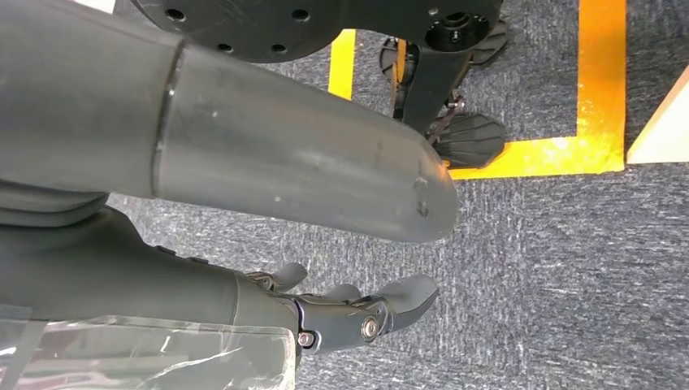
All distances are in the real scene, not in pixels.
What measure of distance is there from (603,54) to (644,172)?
25.0cm

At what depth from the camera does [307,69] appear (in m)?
1.062

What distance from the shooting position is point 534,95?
0.729 metres

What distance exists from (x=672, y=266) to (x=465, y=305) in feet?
1.132

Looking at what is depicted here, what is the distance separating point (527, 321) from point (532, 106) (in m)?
0.433

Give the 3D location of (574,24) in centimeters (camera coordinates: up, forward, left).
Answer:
(36.4, 71.9, -48.0)

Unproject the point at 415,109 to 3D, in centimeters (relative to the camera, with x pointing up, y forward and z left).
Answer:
(13.3, 51.3, -10.6)

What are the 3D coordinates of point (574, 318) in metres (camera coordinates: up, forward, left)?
(-0.215, 0.626, -0.419)

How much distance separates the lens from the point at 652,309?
579 mm

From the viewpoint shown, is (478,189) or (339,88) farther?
(339,88)

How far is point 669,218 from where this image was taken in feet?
1.934

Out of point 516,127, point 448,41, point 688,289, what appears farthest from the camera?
point 516,127

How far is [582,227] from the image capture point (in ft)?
2.119

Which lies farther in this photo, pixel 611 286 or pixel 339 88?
pixel 339 88

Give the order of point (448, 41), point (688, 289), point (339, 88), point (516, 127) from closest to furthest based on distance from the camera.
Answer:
1. point (448, 41)
2. point (688, 289)
3. point (516, 127)
4. point (339, 88)

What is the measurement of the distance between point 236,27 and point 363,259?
0.690 m

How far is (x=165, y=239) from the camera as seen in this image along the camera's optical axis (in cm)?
124.7

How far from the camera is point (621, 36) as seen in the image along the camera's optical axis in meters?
0.674

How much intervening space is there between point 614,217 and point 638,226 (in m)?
0.036

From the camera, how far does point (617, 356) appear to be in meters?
0.589

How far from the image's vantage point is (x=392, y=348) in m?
0.779

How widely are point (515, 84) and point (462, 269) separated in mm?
414
